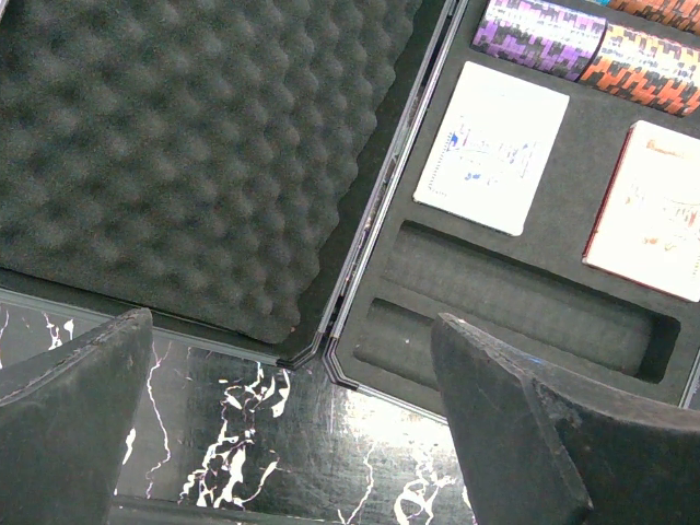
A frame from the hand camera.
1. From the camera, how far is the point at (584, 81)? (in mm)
302 mm
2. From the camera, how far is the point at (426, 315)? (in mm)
293 mm
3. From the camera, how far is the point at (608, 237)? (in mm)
293 mm
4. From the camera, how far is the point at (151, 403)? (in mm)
332 mm
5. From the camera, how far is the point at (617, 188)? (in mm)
296 mm
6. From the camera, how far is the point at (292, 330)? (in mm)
290 mm
